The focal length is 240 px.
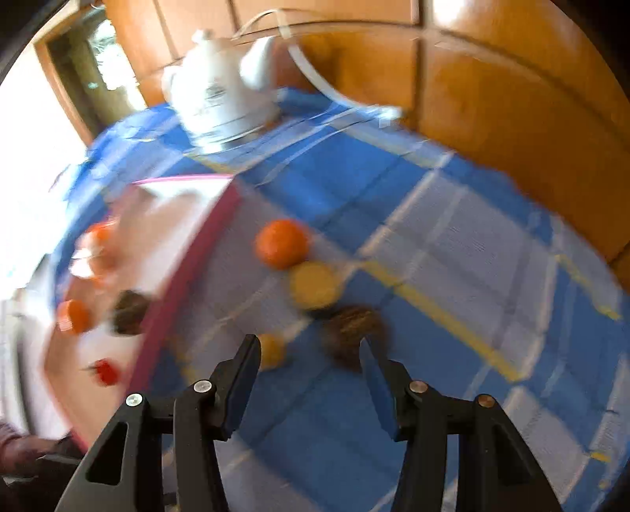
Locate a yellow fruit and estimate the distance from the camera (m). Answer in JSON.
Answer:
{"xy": [313, 284], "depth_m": 0.159}

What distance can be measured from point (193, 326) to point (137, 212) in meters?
0.217

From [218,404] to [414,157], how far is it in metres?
0.300

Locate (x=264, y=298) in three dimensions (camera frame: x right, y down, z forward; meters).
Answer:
(-0.035, 0.018, 0.184)

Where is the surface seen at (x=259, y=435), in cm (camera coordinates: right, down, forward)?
(-3.4, 10.9, 13.6)

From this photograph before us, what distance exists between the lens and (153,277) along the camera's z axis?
205 mm

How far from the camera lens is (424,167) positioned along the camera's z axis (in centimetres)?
23.6

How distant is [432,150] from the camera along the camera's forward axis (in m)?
0.251

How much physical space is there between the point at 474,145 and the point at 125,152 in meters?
0.768

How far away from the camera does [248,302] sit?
183 mm

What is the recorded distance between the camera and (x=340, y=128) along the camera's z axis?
28.7 centimetres

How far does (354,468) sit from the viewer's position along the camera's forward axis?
4.70 inches

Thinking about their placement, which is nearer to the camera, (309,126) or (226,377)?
(226,377)

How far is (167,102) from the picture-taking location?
1.891ft

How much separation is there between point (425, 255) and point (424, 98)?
23.6cm

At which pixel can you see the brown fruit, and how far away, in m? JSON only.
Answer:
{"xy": [352, 329], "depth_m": 0.145}

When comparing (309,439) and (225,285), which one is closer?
(309,439)

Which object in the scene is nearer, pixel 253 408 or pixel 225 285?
pixel 253 408

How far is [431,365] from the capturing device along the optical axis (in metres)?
0.146
